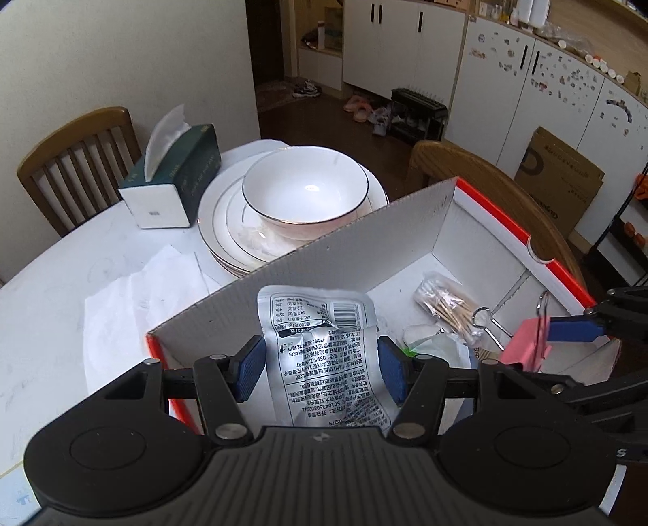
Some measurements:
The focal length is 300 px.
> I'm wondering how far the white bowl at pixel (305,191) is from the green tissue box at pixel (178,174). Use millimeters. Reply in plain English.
The Euclidean distance from the green tissue box at pixel (178,174) to the white bowl at pixel (305,191) measures 152 millimetres.
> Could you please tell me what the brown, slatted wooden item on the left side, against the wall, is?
A wooden chair
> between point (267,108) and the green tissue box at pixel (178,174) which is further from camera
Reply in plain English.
Comparing the green tissue box at pixel (178,174) and point (267,108), the more distant object is point (267,108).
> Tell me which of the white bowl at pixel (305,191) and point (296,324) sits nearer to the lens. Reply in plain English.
Comparing the white bowl at pixel (305,191) and point (296,324), the smaller distance from the camera belongs to point (296,324).
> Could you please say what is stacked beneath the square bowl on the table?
Plates, but the bowl is round
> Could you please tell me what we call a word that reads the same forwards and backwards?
A palindrome
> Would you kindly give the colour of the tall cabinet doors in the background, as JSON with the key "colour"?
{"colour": "white"}
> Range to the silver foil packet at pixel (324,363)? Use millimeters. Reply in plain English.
Along the camera's viewing axis, the silver foil packet at pixel (324,363) is 149 millimetres out.
